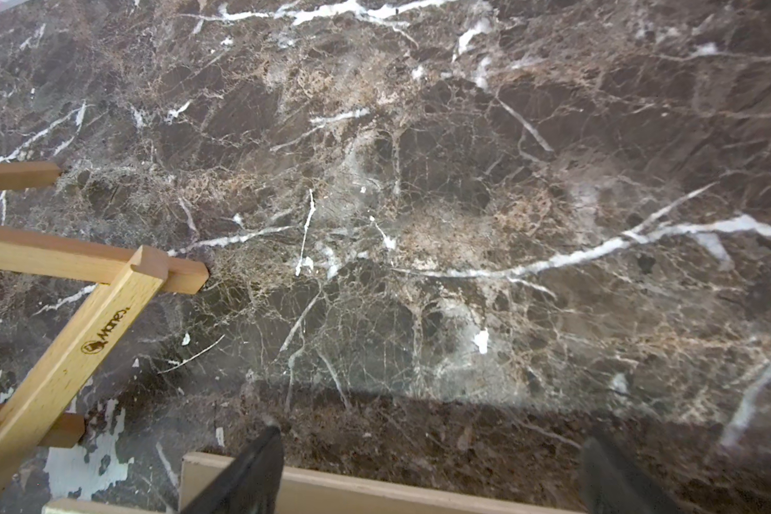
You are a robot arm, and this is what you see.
**Question:** distance from fingertips to the back easel?
A) 442 mm
B) 1019 mm
C) 291 mm
D) 671 mm
**Answer:** C)

